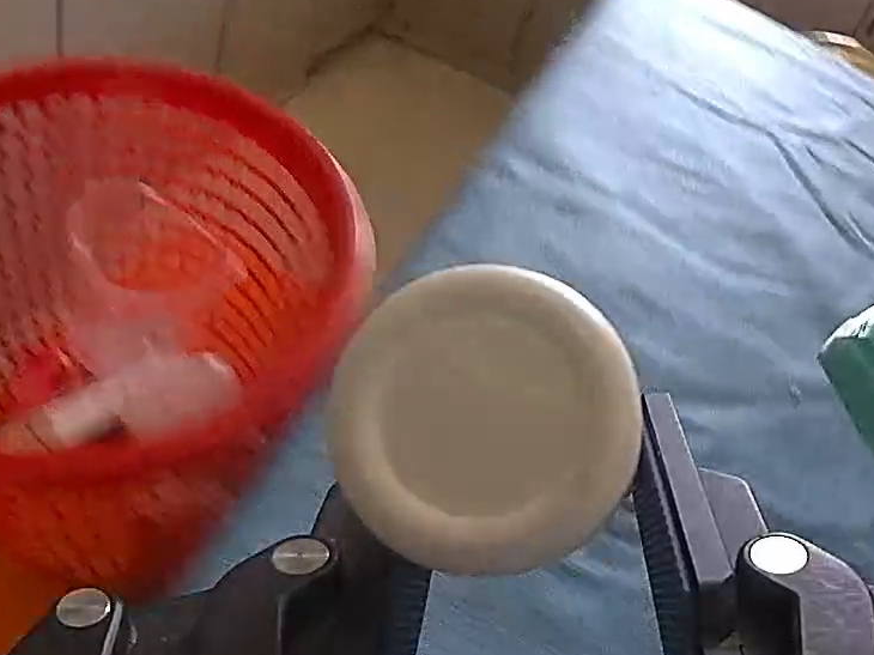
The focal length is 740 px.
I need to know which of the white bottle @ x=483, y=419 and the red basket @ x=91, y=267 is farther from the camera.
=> red basket
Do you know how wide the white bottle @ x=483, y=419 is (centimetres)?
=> 3.3
